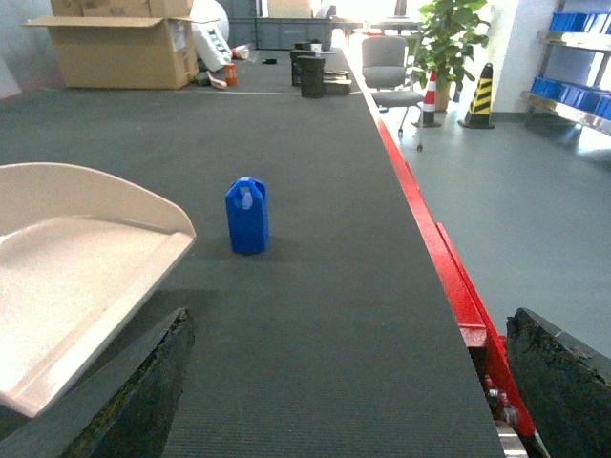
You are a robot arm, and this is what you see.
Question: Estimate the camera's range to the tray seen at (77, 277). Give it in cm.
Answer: 34.9

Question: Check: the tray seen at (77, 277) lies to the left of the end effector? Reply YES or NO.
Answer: YES

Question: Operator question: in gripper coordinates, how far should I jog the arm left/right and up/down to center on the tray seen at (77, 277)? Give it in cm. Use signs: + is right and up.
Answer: [-22.9, -13.7]

